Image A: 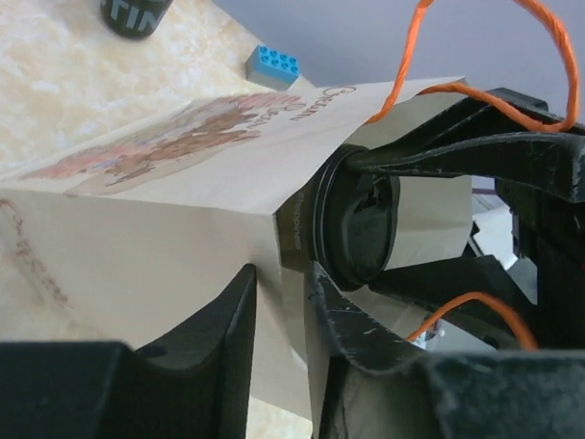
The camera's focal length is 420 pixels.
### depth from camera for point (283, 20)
around 65.6 centimeters

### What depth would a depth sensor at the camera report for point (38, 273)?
around 31.5 centimeters

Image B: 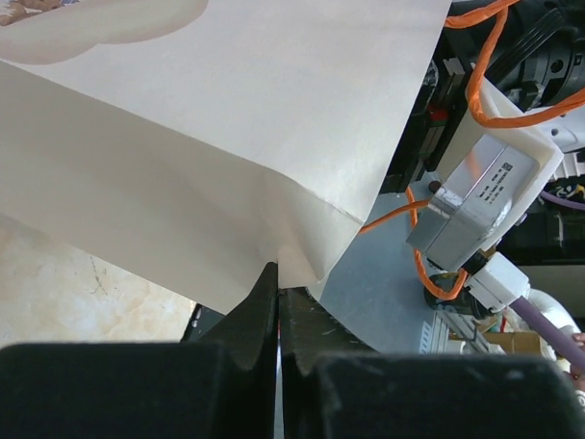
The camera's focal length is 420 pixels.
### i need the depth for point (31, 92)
around 12.0 centimeters

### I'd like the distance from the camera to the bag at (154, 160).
around 11.8 centimeters

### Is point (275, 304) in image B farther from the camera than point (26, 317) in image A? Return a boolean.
false

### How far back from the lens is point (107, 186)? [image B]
around 13.6 centimeters

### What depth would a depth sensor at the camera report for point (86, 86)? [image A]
around 43.4 centimeters

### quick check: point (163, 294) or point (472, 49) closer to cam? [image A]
point (163, 294)

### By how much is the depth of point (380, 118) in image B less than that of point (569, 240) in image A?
6.2 centimeters

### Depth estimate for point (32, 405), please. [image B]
around 3.0 centimeters

